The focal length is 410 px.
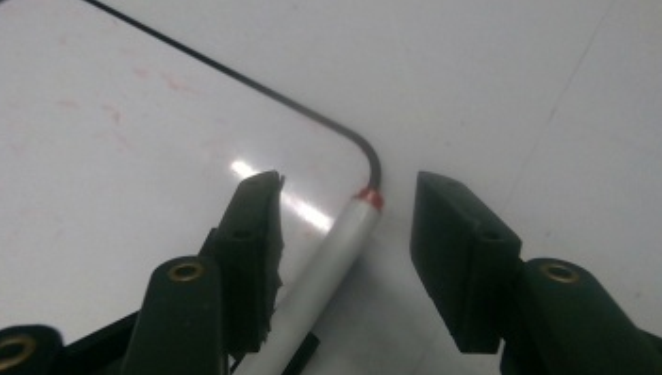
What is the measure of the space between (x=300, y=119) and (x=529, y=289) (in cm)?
10.3

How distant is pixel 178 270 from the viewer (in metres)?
0.070

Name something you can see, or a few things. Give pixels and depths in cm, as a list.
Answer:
- pen (315, 283): 11.4 cm
- board (85, 146): 14.5 cm

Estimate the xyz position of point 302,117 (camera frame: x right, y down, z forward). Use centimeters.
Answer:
(-1.1, -2.6, 15.1)

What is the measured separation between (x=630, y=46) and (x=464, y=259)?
158 mm

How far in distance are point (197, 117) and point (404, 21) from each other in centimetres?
10.1

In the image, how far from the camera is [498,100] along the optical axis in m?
0.160

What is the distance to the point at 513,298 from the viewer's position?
2.70 inches

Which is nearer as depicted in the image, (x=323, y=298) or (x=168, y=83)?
(x=323, y=298)

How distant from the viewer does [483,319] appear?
7.3 cm

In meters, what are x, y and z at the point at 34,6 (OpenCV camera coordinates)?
(-0.141, -0.086, 0.189)

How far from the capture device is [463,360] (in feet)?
0.363

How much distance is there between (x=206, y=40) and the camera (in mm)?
179

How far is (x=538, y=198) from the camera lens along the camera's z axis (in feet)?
0.449

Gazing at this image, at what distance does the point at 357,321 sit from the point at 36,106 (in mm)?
147

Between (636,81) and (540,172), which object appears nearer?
(540,172)

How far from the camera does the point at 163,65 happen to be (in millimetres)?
167

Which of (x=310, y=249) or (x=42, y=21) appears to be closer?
(x=310, y=249)
